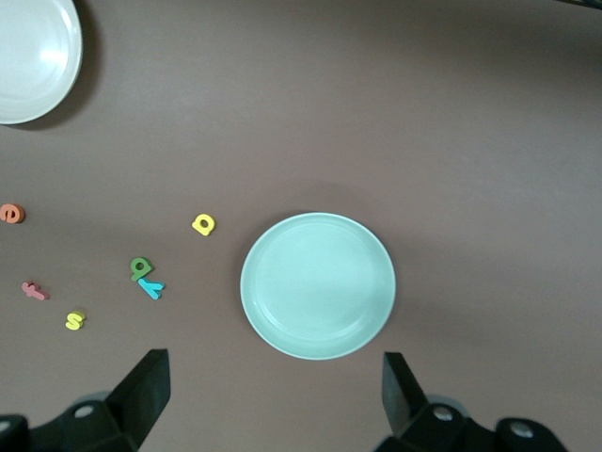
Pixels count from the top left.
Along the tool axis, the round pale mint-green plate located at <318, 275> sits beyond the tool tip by 0.322 m.
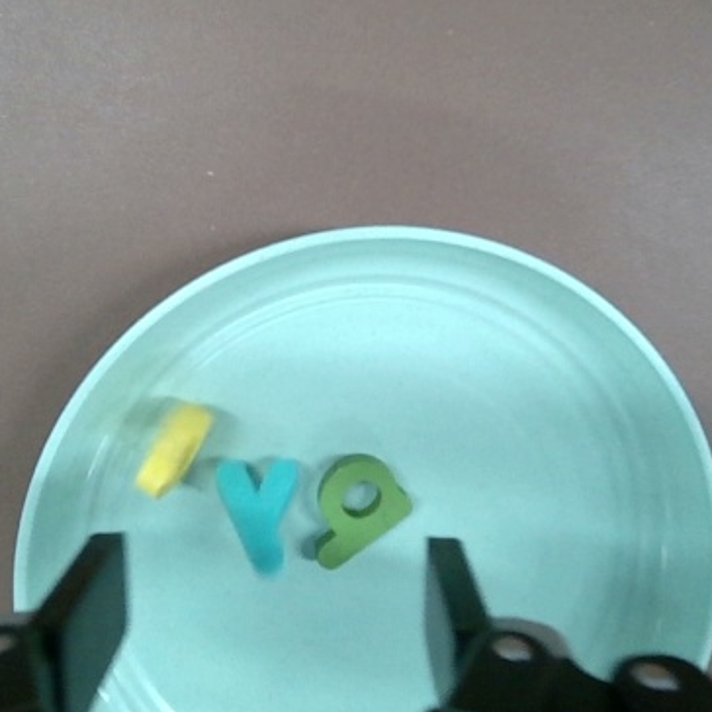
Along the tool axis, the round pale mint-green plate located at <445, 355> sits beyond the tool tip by 0.067 m.
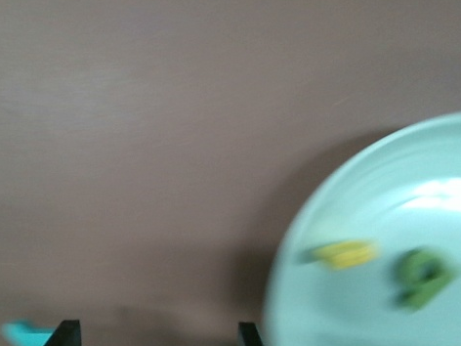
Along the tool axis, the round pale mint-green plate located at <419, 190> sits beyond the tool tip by 0.043 m.
